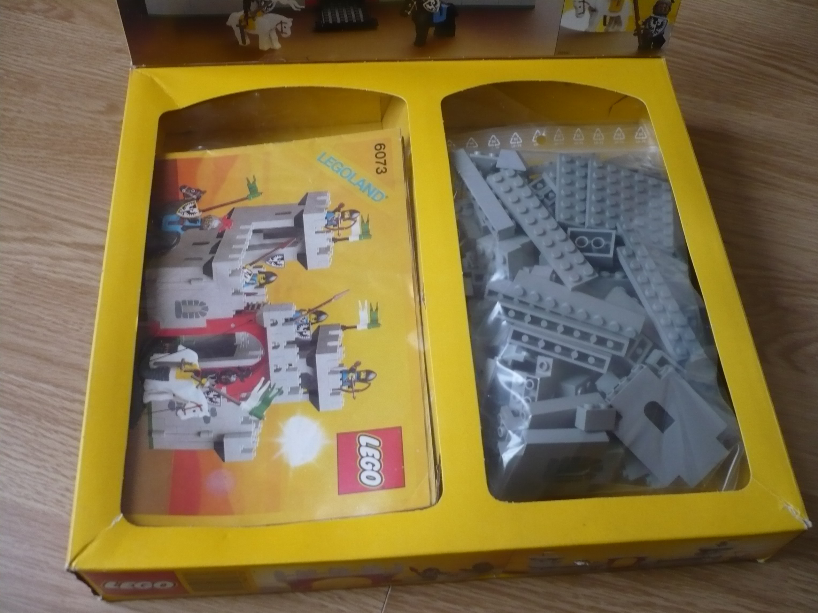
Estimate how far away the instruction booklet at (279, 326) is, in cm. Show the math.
Edge pixels: (279, 141), (279, 523)
Physical size ≈ 18.0 cm
Size in the image = 523 − 141 = 382 px
Focal length ≈ 830 px
Depth = focal length × physical size / size in the image = 830 × 18.0 / 382 = 39.1 cm
